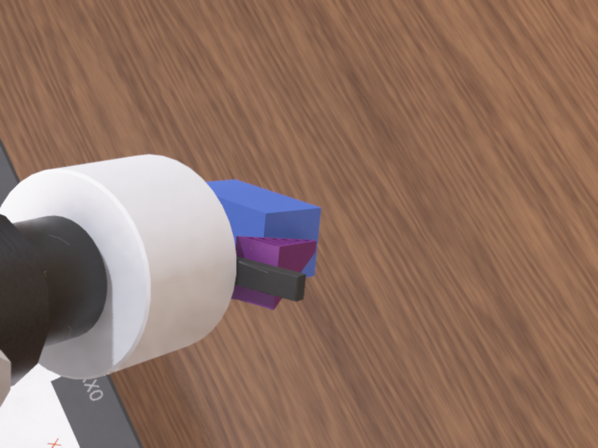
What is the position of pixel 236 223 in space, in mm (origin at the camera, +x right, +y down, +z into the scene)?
(-26, 0, 581)

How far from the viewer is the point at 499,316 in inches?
57.41

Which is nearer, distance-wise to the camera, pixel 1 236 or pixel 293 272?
pixel 1 236

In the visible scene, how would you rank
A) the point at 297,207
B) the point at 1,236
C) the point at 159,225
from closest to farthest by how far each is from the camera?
1. the point at 1,236
2. the point at 159,225
3. the point at 297,207

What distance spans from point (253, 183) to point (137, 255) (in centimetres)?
103.5

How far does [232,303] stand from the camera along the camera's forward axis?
1460 millimetres

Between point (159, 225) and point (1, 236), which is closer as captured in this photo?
point (1, 236)

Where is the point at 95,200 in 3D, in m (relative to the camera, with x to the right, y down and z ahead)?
(-0.072, -0.008, 0.492)

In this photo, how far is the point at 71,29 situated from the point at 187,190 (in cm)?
111.9

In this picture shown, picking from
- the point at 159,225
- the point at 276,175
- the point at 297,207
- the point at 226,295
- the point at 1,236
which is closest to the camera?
the point at 1,236

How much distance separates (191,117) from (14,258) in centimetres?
111.4

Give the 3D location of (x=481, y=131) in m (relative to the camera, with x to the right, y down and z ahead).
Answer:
(0.202, -0.103, 1.550)

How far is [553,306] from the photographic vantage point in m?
1.464

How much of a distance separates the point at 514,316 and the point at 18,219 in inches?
39.58

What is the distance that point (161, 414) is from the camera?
1409 millimetres

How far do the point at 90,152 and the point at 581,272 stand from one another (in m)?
0.546

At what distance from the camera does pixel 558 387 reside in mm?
1427

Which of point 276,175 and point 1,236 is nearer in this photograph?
point 1,236

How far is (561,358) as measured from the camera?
1.440 meters

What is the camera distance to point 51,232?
481mm

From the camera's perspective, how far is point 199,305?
51.4 centimetres

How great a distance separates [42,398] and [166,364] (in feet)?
2.289

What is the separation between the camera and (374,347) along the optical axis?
4.730 feet
